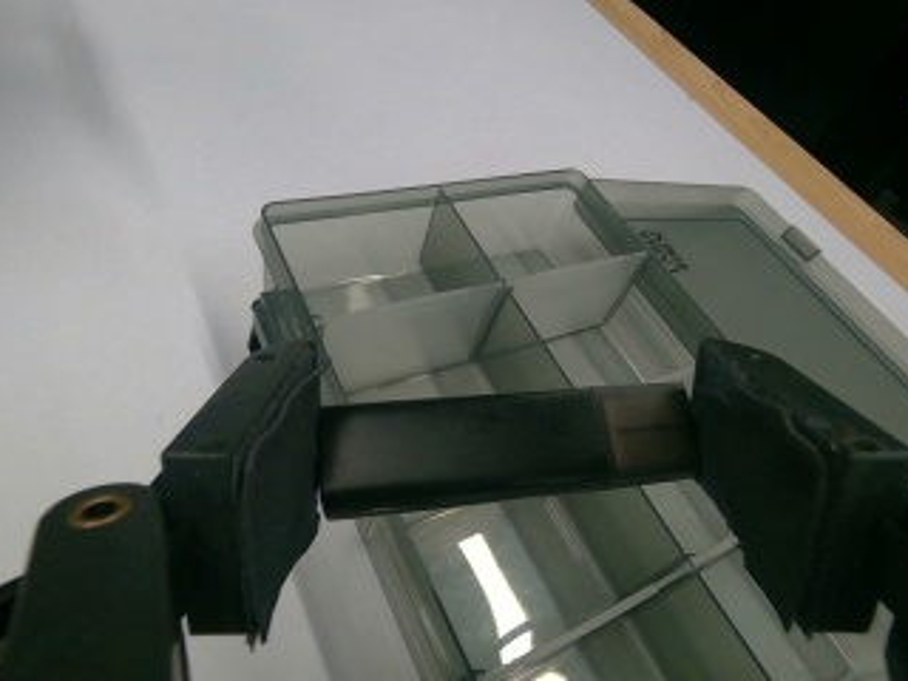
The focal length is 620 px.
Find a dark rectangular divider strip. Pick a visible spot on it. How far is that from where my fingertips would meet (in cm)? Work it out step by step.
Where the fingertips would meet: pixel (504, 376), depth ≈ 11.2 cm
Dark rectangular divider strip: pixel (500, 452), depth ≈ 8.4 cm
Ahead = object depth − fingertip depth = 8.4 − 11.2 = -2.8 cm
Right of the fingertips ≈ -0.3 cm
Down from the fingertips ≈ 0.9 cm
Straight-line distance = √(ahead² + right² + down²) = √((-2.8)² + (-0.3)² + 0.9²) = 3.0 cm
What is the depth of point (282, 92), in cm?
30.5
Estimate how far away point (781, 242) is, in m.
0.322
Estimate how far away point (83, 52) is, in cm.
28.5
